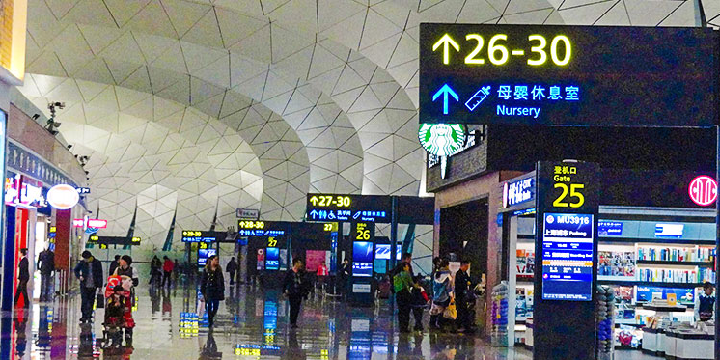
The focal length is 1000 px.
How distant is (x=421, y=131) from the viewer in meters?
25.3

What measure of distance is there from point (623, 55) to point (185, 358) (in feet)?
26.1

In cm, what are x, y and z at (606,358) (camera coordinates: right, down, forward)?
(413, 299, 1690)

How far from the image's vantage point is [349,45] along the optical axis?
134 feet

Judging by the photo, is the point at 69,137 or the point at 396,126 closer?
the point at 396,126

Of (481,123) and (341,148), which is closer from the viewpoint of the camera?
(481,123)

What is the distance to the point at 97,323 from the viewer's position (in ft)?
71.2

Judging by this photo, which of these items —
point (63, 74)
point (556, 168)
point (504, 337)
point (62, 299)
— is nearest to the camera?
point (556, 168)

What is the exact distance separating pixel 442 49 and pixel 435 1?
24526 mm

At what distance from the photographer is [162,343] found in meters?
17.5

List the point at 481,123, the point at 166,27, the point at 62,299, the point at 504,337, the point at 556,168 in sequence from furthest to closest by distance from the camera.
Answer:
the point at 166,27, the point at 62,299, the point at 504,337, the point at 556,168, the point at 481,123

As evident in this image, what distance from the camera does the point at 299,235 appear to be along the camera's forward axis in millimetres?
55866

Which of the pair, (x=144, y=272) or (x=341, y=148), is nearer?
(x=341, y=148)

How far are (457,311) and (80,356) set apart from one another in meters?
10.0

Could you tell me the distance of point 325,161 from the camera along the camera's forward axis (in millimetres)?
61551

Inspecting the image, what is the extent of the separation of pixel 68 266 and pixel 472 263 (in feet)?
61.6

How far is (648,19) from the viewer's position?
29.7 m

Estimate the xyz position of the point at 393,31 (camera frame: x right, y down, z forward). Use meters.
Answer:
(1.32, -5.89, 39.56)

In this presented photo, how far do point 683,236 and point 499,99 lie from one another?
11.5 meters

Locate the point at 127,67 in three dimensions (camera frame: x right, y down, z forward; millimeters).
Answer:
(-12530, -6096, 53533)

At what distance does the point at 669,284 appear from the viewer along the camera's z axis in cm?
2026

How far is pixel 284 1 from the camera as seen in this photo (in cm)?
3828

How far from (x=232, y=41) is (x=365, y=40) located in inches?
298
